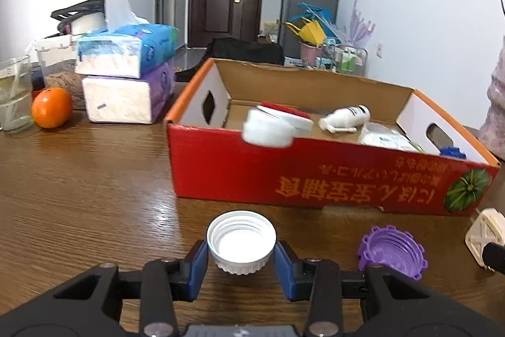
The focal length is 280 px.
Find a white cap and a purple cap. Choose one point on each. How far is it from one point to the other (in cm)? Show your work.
White cap: pixel (240, 239), depth: about 15.8 cm
Purple cap: pixel (391, 247), depth: about 18.8 cm
Offset across the image: about 11.5 cm
Depth offset = 18.8 - 15.8 = 3.0 cm
Distance = sqrt(offset across the image^2 + depth offset^2) = sqrt(11.5^2 + 3.0^2) = 11.9 cm
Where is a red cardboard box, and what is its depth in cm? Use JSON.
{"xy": [324, 169], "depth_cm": 21.2}
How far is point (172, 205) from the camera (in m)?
0.23
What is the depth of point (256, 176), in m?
0.22
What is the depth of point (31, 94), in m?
0.34
